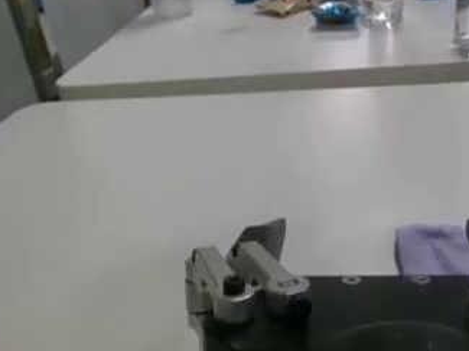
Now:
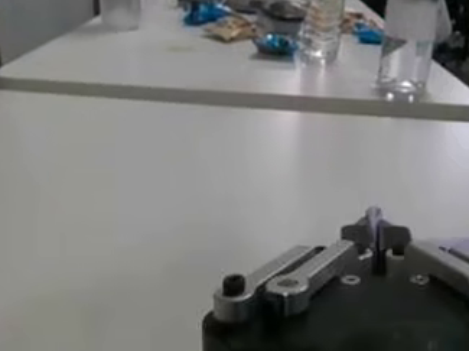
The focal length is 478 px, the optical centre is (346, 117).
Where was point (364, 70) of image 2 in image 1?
[436, 29]
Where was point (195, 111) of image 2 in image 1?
[265, 100]
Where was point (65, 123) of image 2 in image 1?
[134, 130]
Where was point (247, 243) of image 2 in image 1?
[353, 256]
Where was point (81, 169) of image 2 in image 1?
[157, 182]
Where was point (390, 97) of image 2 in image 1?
out of view
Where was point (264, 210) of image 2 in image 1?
[364, 211]
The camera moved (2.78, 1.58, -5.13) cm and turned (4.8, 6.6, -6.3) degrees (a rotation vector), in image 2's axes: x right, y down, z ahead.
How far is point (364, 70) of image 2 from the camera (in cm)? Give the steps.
Match in image 1: (436, 29)
Lens distortion: small
Corrected for the turn = (436, 29) rotated by (-4.8, -6.6, 6.3) degrees = (386, 78)
Shift in x = 386 - 364 = 22 px
Pixels from centre = 386 - 346 = 40 px
Depth = (focal length · move right - pixels from centre · move ahead) / shift = (478 · 2.78 - 40 · (-5.13)) / 22 = (1328.84 - (-205.2)) / 22 = 1534.04 / 22 = 69.7 cm
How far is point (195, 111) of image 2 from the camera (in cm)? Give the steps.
Match in image 1: (265, 100)
Lens distortion: small
Corrected for the turn = (265, 100) rotated by (-4.8, -6.6, 6.3) degrees = (207, 128)
Shift in y = 128 - 111 = 17 px
Pixels from centre = 128 - 117 = 11 px
Depth = (focal length · move down - pixels from centre · move ahead) / shift = (478 · 1.58 - 11 · (-5.13)) / 17 = (755.24 - (-56.43)) / 17 = 811.67 / 17 = 47.7 cm
